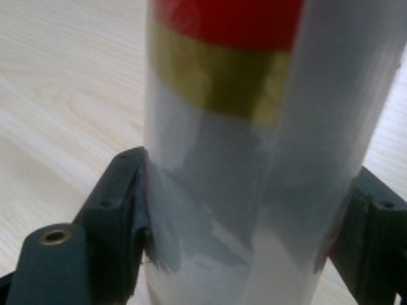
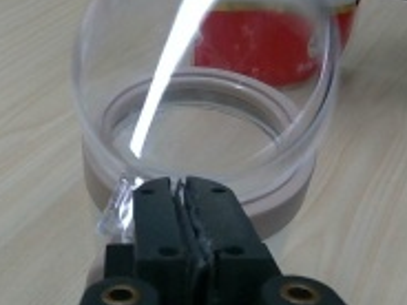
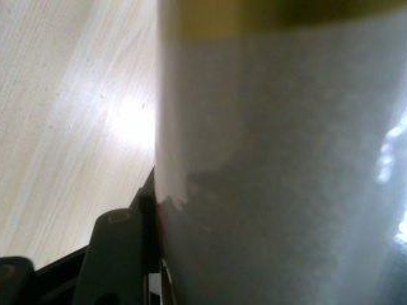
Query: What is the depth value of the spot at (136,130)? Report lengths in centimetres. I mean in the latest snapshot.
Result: About 33.6 centimeters from the camera.
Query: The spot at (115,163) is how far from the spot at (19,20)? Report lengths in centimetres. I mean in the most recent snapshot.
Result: My estimate is 17.7 centimeters.
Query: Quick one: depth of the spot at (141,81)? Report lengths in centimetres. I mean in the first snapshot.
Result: It's 31.2 centimeters away.
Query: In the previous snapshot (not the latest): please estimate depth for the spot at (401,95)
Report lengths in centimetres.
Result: About 36.9 centimeters from the camera.
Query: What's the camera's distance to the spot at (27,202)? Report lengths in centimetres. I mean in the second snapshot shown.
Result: It's roughly 25.4 centimeters from the lens.
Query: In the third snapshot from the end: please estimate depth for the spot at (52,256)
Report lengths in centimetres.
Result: It's 6.1 centimeters away.
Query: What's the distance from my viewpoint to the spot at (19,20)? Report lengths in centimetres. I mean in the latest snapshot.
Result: The camera is 15.8 centimeters from the spot at (19,20).
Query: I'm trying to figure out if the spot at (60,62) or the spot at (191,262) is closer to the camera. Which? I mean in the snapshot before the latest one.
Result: That's the spot at (191,262).
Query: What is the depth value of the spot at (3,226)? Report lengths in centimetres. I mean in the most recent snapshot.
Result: Looks like 19.4 centimeters.
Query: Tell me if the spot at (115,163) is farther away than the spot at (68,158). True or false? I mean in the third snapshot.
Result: True.
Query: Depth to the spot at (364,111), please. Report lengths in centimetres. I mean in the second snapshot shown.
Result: Maybe 35.0 centimeters.
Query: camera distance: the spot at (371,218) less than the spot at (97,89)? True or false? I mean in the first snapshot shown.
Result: True.
